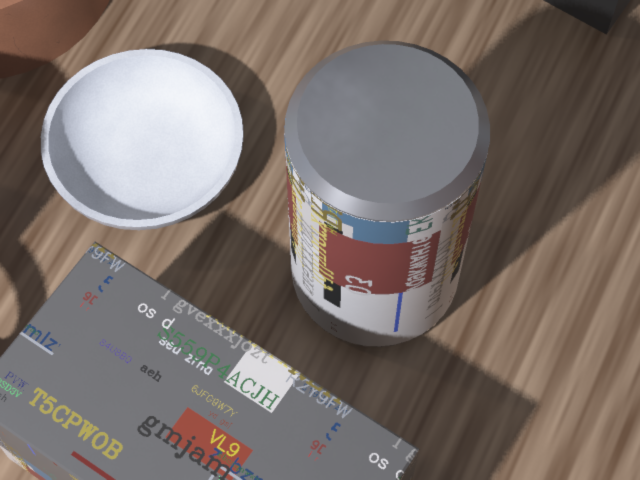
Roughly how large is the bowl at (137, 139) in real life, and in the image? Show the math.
True size ≈ 8.0 cm
Opposite edges: (41, 139), (242, 139)
Apparent size = 242 - 41 = 201 px
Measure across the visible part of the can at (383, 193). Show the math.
True size ≈ 6.5 cm
Opposite edges: (286, 171), (473, 214)
Apparent size = sqrt((473 - 286)^2 + (214 - 171)^2) = 192 px
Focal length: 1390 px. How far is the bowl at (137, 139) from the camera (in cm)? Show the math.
Depth = focal length * true size / apparent size = 1390 * 8.0 / 201 = 55.3 cm
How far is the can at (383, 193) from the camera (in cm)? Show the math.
Depth = focal length * true size / apparent size = 1390 * 6.5 / 192 = 47.1 cm
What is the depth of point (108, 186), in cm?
56.4
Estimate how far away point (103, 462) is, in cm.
44.7
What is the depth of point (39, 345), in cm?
46.4
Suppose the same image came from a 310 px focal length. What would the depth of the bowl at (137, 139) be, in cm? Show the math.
Depth = focal length * true size / apparent size = 310 * 8.0 / 201 = 12.3 cm
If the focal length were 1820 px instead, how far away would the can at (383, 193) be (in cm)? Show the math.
Depth = focal length * true size / apparent size = 1820 * 6.5 / 192 = 61.6 cm
